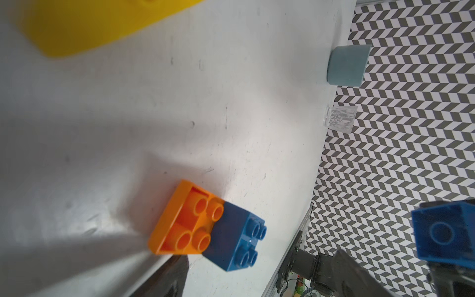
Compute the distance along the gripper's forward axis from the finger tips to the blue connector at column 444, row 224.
Roughly 1.1 centimetres ahead of the tips.

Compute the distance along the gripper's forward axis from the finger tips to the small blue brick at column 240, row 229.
Roughly 1.1 centimetres ahead of the tips.

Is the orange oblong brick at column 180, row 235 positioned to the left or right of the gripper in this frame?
Hmm, left.

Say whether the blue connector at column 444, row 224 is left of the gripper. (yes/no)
No.

